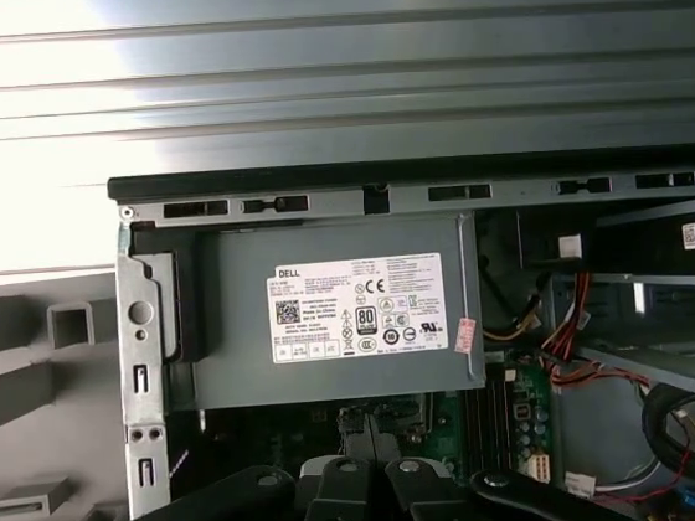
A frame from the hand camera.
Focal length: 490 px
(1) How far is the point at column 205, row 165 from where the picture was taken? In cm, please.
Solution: 37.0 centimetres.
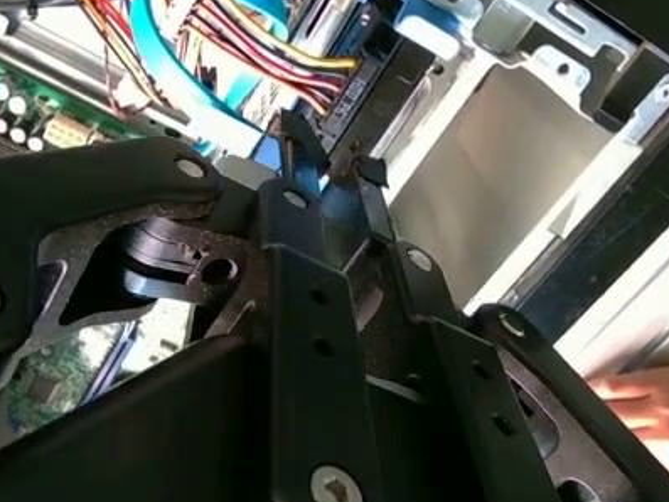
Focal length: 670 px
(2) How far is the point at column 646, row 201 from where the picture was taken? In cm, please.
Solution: 18.3 centimetres.
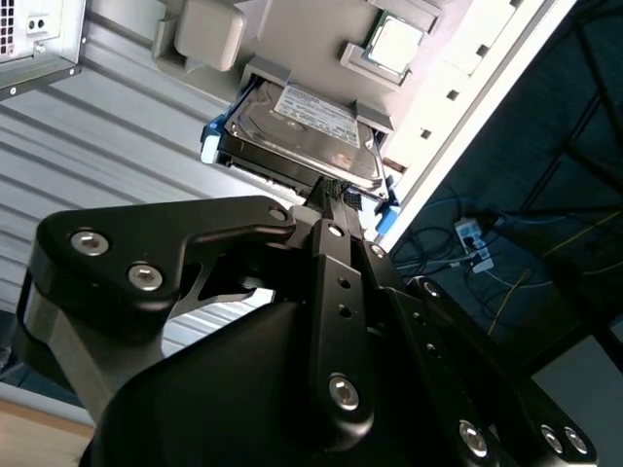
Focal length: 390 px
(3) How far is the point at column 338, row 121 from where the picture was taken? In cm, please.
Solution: 28.6 centimetres.
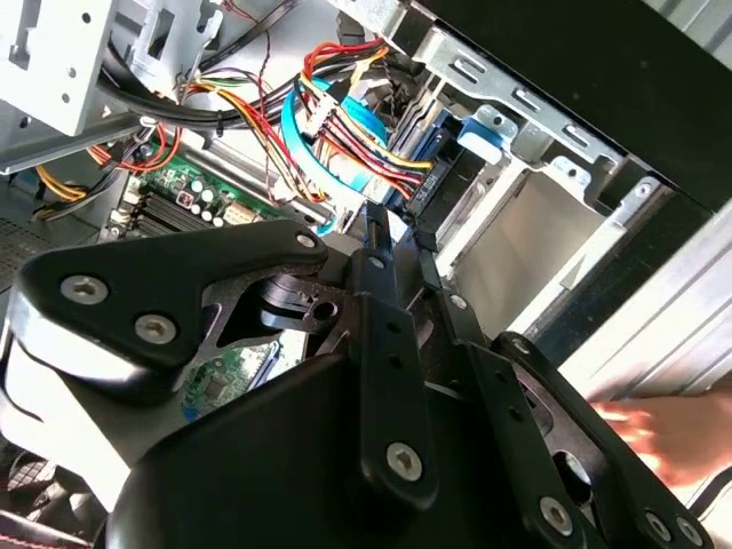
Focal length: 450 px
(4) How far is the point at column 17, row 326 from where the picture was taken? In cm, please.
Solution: 6.5 centimetres.
